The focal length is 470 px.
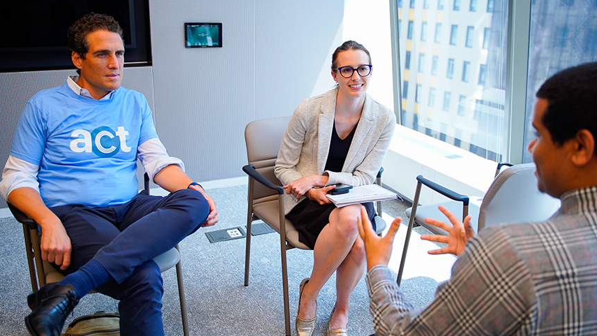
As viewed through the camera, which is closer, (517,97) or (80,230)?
(80,230)

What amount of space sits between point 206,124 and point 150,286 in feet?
7.53

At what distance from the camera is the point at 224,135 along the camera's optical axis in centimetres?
396

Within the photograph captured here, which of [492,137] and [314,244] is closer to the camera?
[314,244]

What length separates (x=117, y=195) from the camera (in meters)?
2.11

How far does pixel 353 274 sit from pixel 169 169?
0.99 meters

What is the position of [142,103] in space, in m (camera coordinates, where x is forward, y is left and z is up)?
(2.29, 0.75, 0.31)

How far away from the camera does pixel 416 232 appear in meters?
3.42

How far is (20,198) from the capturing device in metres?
1.84

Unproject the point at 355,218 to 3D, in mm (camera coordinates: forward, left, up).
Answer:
(2057, -247, -218)

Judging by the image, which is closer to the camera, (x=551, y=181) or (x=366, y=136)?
(x=551, y=181)

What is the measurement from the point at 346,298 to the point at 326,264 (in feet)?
0.72

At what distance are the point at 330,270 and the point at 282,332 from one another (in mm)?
401

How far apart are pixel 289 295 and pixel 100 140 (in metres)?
1.26

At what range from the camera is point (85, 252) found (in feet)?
5.79

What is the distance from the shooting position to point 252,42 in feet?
12.6

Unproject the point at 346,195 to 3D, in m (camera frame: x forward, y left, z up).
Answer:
(2.17, -0.22, -0.13)

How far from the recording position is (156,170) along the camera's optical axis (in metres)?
2.22

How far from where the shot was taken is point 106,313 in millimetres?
2094

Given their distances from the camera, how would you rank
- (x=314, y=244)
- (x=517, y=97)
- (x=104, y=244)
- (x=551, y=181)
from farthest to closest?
(x=517, y=97) > (x=314, y=244) > (x=104, y=244) > (x=551, y=181)

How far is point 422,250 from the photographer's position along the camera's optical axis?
3112 millimetres

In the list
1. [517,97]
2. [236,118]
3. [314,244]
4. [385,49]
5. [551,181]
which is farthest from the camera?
[385,49]

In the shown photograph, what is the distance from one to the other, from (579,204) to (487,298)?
24cm
